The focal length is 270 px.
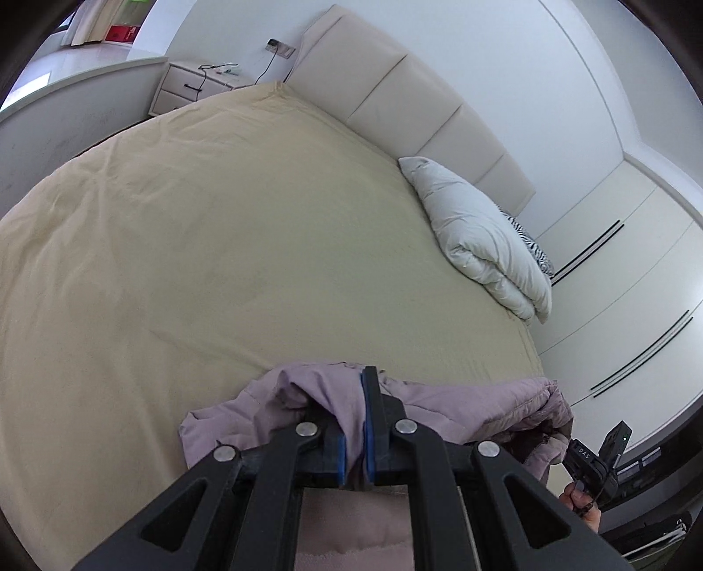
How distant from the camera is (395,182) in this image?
1142mm

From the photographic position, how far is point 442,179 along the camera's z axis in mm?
1091

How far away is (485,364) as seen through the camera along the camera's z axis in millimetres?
638

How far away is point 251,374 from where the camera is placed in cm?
24.3

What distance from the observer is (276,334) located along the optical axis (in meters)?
0.293

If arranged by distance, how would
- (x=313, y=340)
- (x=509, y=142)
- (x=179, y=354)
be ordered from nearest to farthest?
1. (x=179, y=354)
2. (x=313, y=340)
3. (x=509, y=142)

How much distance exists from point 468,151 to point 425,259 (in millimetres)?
1093

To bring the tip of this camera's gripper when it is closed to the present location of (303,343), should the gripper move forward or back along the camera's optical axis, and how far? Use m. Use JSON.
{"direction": "forward", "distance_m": 0.182}

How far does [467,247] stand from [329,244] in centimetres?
60.3

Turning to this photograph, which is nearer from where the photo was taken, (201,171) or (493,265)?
(201,171)

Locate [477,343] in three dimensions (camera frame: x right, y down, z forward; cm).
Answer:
(35.0, 11.3, 67.7)

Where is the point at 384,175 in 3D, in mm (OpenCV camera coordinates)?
(150, -554, 1081)

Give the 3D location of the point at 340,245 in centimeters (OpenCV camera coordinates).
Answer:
(-1.9, -10.8, 50.2)

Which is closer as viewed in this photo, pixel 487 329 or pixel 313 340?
pixel 313 340

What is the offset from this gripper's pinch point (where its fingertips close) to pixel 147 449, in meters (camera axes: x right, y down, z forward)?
(-0.155, 0.078, 0.008)

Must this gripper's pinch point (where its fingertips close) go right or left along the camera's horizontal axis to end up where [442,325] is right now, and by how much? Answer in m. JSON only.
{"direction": "right", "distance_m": 0.211}

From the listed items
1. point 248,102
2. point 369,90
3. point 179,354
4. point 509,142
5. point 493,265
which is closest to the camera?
point 179,354

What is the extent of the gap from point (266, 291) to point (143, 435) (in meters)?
0.220

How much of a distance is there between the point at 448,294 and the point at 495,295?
0.455 metres

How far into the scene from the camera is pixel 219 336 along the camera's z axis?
24.3 cm

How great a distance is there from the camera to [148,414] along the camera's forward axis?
0.511ft

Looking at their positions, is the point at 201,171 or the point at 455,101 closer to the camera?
the point at 201,171

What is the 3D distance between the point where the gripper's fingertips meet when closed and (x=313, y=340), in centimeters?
20.1

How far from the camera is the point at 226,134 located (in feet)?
1.565

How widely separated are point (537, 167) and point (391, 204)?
4.880ft

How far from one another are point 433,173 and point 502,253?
0.539m

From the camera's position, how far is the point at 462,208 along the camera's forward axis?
36.79 inches
